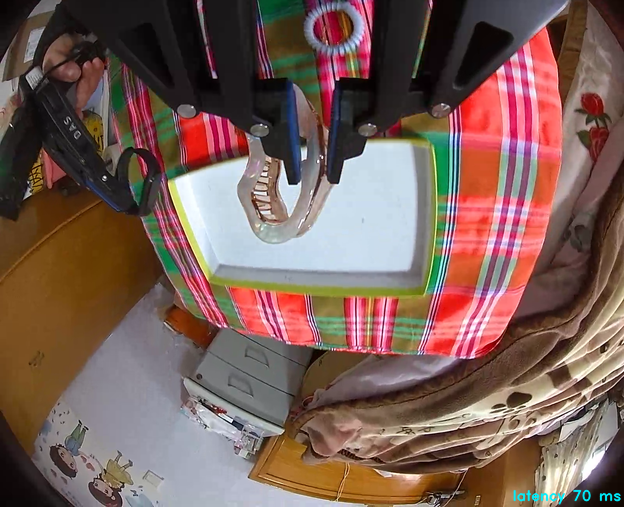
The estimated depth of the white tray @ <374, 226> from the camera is 23.3 cm.
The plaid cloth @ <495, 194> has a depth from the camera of 17.7 cm.
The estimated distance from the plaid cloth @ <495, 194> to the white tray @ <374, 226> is 12.7 cm.
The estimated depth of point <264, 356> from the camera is 85.5 cm.
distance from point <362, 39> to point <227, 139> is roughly 16.9 cm
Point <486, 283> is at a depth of 22.0 cm.
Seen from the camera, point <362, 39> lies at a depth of 14.6 cm.
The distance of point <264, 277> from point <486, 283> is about 27.2 cm.
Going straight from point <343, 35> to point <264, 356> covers 97.9 cm.
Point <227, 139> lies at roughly 23.0 cm from the camera.
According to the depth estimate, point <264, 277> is 29.7 cm from the camera.
